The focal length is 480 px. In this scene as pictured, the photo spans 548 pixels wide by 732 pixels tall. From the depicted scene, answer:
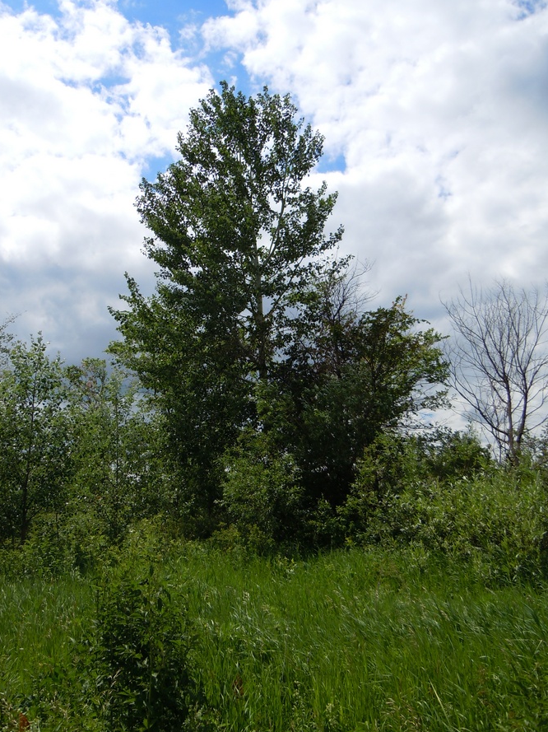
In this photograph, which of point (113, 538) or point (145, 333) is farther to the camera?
point (145, 333)

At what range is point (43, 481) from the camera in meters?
10.4

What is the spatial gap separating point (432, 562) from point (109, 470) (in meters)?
6.92

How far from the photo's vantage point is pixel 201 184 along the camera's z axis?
1621 centimetres

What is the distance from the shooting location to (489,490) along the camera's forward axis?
709 centimetres

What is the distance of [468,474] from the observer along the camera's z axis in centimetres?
1062

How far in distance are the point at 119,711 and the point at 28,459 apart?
26.8 ft

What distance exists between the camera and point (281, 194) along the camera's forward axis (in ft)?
52.2

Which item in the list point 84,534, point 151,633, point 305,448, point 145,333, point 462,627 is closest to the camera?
point 151,633

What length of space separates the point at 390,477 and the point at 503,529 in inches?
152

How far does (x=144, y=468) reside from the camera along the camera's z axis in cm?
1103

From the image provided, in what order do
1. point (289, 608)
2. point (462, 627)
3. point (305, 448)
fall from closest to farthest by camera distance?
1. point (462, 627)
2. point (289, 608)
3. point (305, 448)

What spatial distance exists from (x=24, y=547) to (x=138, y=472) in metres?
2.82

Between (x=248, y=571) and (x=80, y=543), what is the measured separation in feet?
11.9

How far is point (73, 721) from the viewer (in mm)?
3051

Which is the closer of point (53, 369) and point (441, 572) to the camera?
point (441, 572)

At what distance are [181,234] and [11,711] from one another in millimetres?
14117

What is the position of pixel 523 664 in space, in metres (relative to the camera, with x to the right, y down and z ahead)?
(1.75, 2.09, 3.34)

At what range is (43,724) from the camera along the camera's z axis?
10.7 ft

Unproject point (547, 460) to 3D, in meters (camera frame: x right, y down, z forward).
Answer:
(5.69, 1.96, 9.88)

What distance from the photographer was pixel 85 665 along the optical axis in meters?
3.57

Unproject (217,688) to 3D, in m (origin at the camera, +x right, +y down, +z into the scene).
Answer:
(-0.45, 2.60, 3.85)

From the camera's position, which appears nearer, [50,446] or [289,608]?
[289,608]
